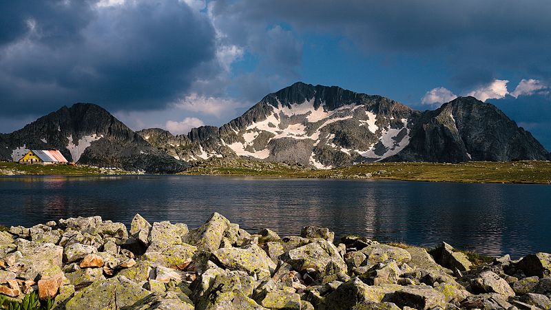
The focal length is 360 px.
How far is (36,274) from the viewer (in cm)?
1773

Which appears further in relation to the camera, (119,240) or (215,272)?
(119,240)

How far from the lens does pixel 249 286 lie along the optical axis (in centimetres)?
1564

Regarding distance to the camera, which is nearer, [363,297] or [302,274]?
[363,297]

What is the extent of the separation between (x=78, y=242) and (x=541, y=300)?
97.5 feet

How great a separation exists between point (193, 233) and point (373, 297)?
17319 mm

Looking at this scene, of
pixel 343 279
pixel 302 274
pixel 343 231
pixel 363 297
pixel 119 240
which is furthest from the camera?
pixel 343 231

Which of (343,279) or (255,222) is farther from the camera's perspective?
(255,222)

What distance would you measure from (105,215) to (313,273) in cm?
6292

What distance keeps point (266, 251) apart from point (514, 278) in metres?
16.1

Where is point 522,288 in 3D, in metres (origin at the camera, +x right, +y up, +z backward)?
(13.86, -7.48, -20.23)

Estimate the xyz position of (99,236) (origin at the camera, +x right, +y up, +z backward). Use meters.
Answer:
(-15.54, -7.21, -31.84)

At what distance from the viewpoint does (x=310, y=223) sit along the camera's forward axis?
216ft

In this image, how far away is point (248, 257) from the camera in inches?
847

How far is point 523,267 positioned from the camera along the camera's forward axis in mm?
25109

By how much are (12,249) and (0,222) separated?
52.0 meters

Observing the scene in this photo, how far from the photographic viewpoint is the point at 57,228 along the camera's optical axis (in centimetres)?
4303

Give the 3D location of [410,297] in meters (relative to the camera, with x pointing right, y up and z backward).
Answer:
(5.82, -6.11, -15.49)

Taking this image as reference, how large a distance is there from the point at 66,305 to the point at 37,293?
2915 millimetres

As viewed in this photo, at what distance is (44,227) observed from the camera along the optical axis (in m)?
41.1

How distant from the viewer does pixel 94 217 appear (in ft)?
143

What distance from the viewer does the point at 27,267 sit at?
18.8 metres

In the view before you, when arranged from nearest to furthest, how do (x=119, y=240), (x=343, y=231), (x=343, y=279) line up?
1. (x=343, y=279)
2. (x=119, y=240)
3. (x=343, y=231)
